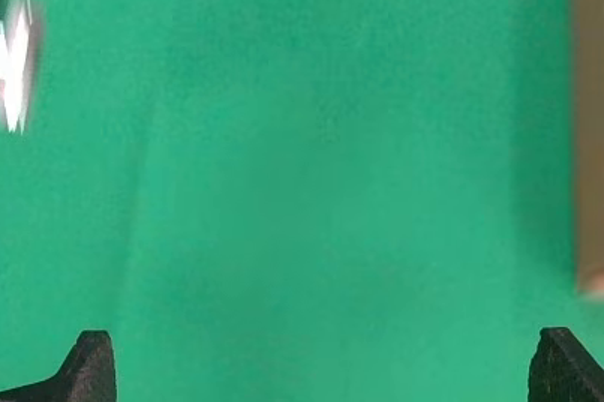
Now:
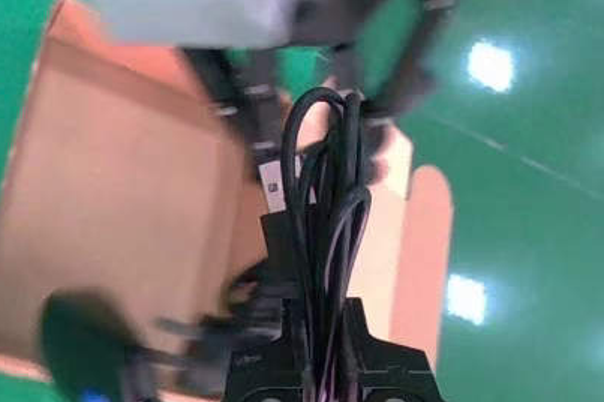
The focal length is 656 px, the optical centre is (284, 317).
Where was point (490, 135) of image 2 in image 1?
out of view
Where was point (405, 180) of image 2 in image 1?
out of view
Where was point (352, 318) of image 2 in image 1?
on the gripper
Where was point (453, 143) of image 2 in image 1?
out of view
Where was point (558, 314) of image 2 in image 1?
out of view
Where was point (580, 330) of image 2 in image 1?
out of view
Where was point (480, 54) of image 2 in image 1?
out of view
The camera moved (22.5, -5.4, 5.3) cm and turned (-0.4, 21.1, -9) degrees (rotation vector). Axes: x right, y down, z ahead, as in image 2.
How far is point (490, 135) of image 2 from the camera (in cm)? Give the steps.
In image 1: out of view, so can't triangulate
Depth by eye ≈ 69.4 cm
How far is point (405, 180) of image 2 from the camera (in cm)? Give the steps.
In image 1: out of view, so can't triangulate
Depth by eye ≈ 59.1 cm
